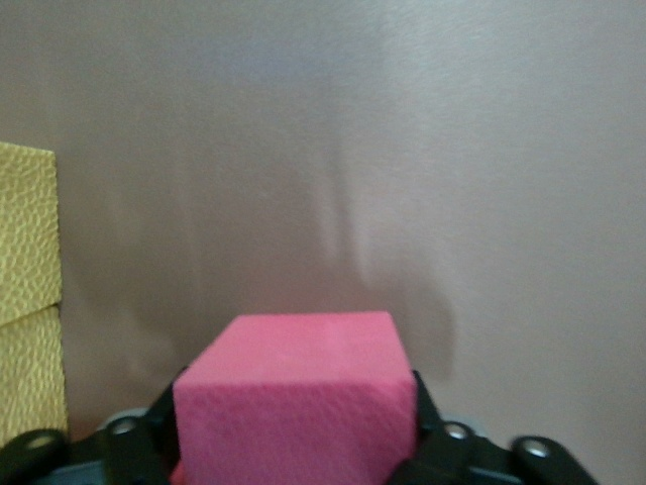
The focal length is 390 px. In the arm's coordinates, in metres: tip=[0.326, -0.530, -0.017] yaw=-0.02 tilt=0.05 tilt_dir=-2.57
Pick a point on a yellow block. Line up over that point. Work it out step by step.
Yellow block: at (32, 386)
Where the gripper would land: (301, 394)
Gap right in the picture ≈ -0.097 m
Gap up in the picture ≈ 0.015 m
Picture right, in the arm's axes = (cos(yaw), sin(yaw)) = (cos(-0.02), sin(-0.02)) = (1.000, -0.020)
Picture up, in the arm's axes = (-sin(yaw), cos(yaw)) = (0.020, 1.000)
Move = gap right × picture right + gap up × picture up = -0.097 × (1.000, -0.020) + 0.015 × (0.020, 1.000) = (-0.097, 0.017) m
New position = tip + move = (0.326, -0.530) + (-0.097, 0.017) = (0.229, -0.513) m
Length of the move = √((-0.097)² + 0.017²) = 0.098 m
Already lined up (within 0.02 m)? 0.098 ≥ 0.02, so no
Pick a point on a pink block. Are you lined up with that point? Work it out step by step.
Pink block: at (301, 399)
Where the gripper would land: (301, 394)
Gap right in the picture ≈ 0.007 m
Gap up in the picture ≈ 0.030 m
Picture right, in the arm's axes = (cos(yaw), sin(yaw)) = (cos(-0.02), sin(-0.02)) = (1.000, -0.020)
Picture up, in the arm's axes = (-sin(yaw), cos(yaw)) = (0.020, 1.000)
Move = gap right × picture right + gap up × picture up = 0.007 × (1.000, -0.020) + 0.030 × (0.020, 1.000) = (0.008, 0.030) m
New position = tip + move = (0.326, -0.530) + (0.008, 0.030) = (0.334, -0.500) m
Length of the move = √(0.008² + 0.030²) = 0.031 m
Lined up (within 0.02 m)? 0.031 ≥ 0.02, so no
